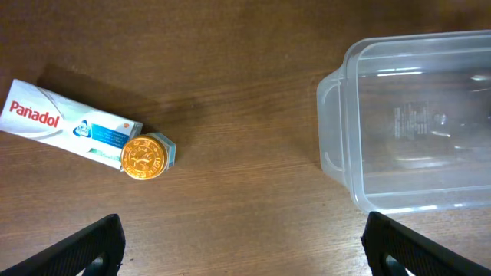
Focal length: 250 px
Lining my fingers up with the container at (404, 96) takes a sideways move of 18.3 centimetres to the right.
Depth-wise, along the approach, the container at (404, 96) lies in front of the fingers by 20.8 centimetres.
